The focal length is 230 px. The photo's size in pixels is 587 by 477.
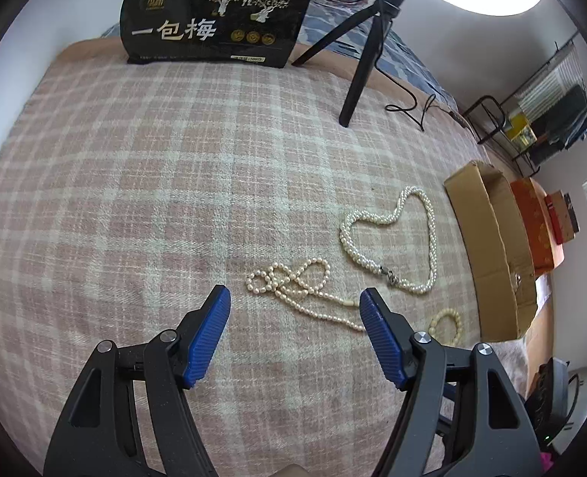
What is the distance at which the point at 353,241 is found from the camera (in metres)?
0.205

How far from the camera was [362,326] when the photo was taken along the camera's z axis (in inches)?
7.03

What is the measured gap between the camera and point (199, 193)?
0.563 ft

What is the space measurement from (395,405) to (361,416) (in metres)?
0.040

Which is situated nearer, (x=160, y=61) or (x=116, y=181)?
(x=116, y=181)

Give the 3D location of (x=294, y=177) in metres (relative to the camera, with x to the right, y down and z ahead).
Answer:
(0.001, -0.055, 0.206)

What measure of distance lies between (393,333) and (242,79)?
11.58 inches

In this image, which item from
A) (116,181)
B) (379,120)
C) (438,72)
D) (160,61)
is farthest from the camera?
(438,72)

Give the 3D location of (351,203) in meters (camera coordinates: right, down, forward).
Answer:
(0.055, -0.034, 0.218)

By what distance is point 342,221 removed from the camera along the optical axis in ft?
0.679

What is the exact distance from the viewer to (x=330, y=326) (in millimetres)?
173

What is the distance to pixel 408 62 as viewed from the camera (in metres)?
0.560

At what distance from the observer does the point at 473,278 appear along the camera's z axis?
0.820 ft

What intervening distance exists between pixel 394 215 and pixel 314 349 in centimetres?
15.5

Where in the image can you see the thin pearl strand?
(292, 285)

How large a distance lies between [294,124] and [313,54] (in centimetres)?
15.5

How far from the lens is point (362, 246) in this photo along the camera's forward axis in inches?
8.11

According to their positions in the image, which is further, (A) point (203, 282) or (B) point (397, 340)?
(A) point (203, 282)
